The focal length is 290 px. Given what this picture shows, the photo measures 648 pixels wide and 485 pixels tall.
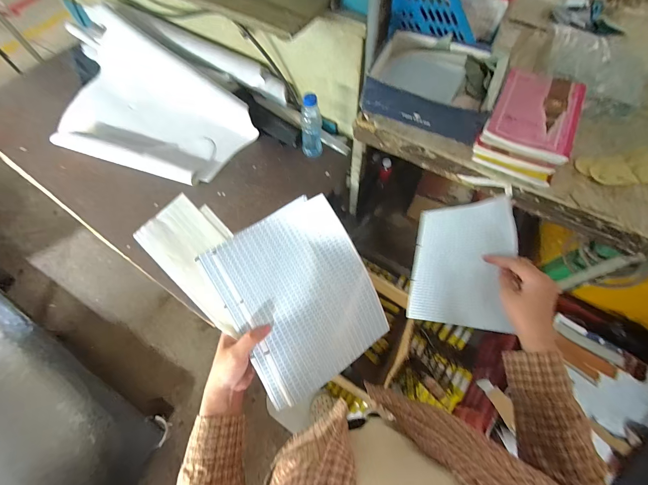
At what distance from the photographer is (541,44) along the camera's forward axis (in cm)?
86.7

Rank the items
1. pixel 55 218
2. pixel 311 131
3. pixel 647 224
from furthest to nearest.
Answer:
pixel 55 218, pixel 311 131, pixel 647 224

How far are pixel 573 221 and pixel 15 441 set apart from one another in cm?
194.4

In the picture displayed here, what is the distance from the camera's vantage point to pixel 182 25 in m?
1.04

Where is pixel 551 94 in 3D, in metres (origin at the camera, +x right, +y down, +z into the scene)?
(0.546, -0.355, 0.688)

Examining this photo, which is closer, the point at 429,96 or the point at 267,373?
the point at 267,373

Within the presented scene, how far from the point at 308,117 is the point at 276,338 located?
73.5 cm

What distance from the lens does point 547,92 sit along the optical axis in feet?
2.27

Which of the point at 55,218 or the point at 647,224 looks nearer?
the point at 647,224

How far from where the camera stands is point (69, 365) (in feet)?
3.83

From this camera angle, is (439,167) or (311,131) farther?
(311,131)

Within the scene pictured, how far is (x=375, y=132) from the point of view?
29.33 inches

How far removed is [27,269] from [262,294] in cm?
195.7

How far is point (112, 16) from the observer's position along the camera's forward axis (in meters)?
1.12

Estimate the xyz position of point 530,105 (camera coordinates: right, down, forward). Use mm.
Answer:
(477, -316, 662)

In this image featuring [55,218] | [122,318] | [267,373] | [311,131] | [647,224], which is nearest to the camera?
[267,373]

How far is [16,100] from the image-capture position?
116.2 centimetres

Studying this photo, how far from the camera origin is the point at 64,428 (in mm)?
1073

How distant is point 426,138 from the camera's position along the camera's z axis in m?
0.74

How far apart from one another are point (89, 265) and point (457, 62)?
6.083 ft

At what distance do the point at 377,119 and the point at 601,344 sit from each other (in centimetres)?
102.2

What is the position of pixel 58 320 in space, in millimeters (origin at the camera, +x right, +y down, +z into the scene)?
(-1392, 412, 1509)

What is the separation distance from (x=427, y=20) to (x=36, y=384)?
1.85 m
